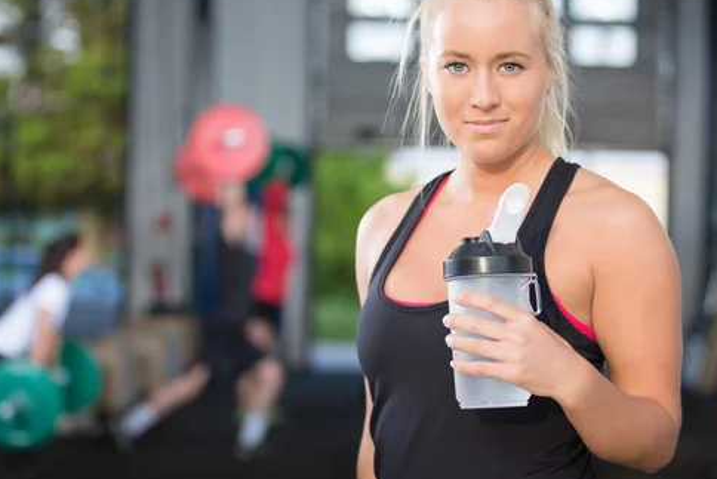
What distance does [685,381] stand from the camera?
980 cm

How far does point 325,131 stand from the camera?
10546 millimetres

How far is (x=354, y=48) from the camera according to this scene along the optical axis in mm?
10485

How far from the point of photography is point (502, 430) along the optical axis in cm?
112

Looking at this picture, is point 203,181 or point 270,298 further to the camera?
point 203,181

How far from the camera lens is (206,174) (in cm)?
763

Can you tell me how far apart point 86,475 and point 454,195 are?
4.52m

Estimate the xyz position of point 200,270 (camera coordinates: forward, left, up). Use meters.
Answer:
(10.10, 1.25, -0.25)

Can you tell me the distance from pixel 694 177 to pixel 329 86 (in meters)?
3.05

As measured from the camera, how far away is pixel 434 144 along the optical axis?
1.33 meters

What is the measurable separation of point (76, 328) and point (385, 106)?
312 centimetres

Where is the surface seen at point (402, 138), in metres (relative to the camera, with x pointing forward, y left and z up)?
(1.39, -0.05, 0.11)

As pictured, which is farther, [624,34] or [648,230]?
[624,34]

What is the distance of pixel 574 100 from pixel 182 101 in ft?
31.7

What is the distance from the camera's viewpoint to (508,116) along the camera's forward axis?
112cm

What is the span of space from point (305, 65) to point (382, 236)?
9.38 m

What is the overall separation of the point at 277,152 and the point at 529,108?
26.4 feet

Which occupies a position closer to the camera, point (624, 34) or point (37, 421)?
point (37, 421)

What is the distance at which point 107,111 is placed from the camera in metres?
12.9

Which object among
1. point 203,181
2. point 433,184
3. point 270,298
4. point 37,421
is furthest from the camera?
point 203,181

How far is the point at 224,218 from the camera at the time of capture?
5928 millimetres

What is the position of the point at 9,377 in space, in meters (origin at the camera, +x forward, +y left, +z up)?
(4.45, 1.22, -0.48)

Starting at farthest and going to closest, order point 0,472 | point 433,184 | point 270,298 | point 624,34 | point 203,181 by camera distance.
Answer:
point 624,34 > point 203,181 > point 270,298 > point 0,472 > point 433,184
